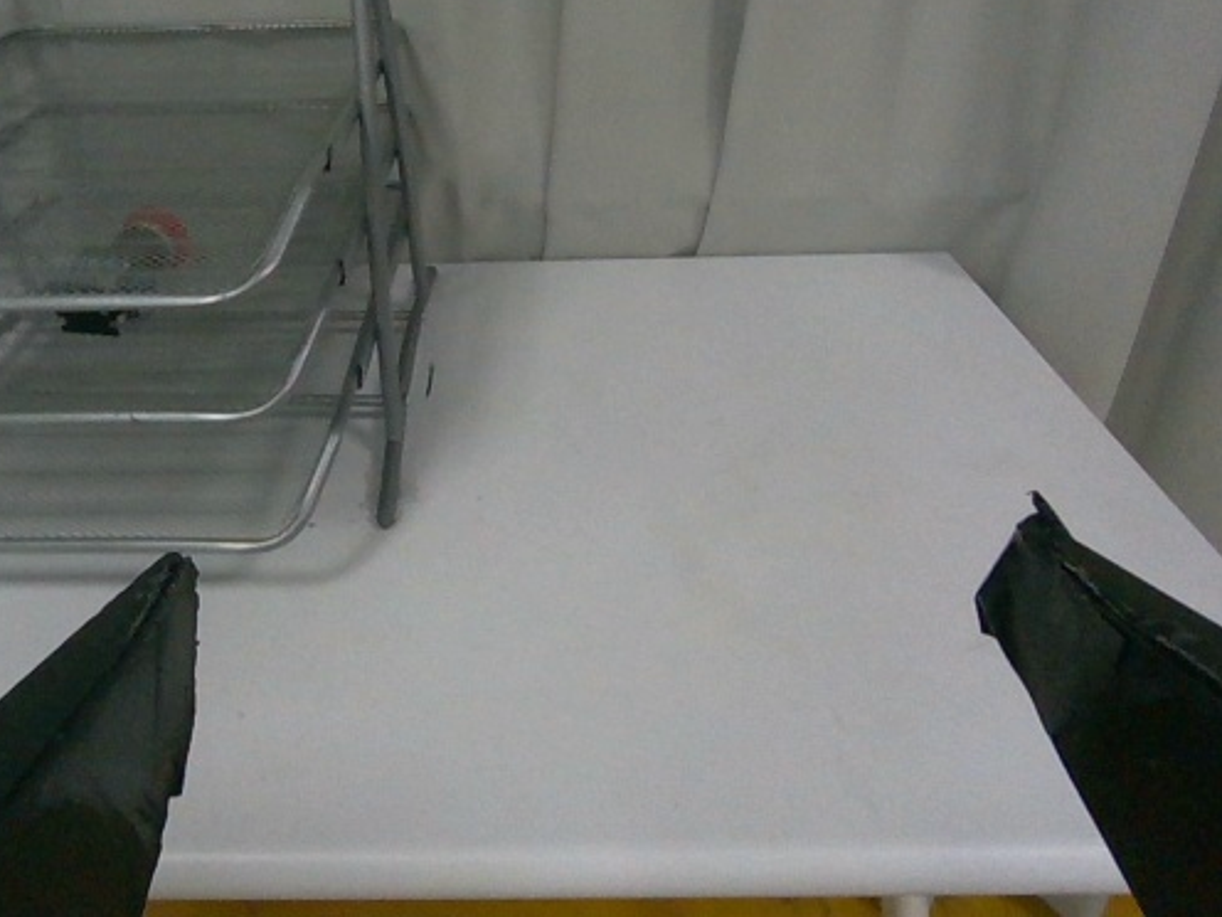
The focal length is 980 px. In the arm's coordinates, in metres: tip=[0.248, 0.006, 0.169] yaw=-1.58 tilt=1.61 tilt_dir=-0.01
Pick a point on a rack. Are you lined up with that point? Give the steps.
Rack: at (195, 301)
Going straight down, the gripper lands: below the picture
Error right in the picture ≈ -0.117 m
Error up in the picture ≈ 0.254 m
Picture right, in the arm's axes = (cos(yaw), sin(yaw)) = (cos(-1.58), sin(-1.58)) = (-0.009, -1.000)
Picture up, in the arm's axes = (-sin(yaw), cos(yaw)) = (1.000, -0.009)
Move = error right × picture right + error up × picture up = -0.117 × (-0.009, -1.000) + 0.254 × (1.000, -0.009) = (0.255, 0.115) m
Target = tip + move = (0.248, 0.006) + (0.255, 0.115) = (0.503, 0.121) m
Distance to move = √(0.255² + 0.115²) = 0.280 m
Lined up (within 0.02 m)? 0.280 ≥ 0.02, so no
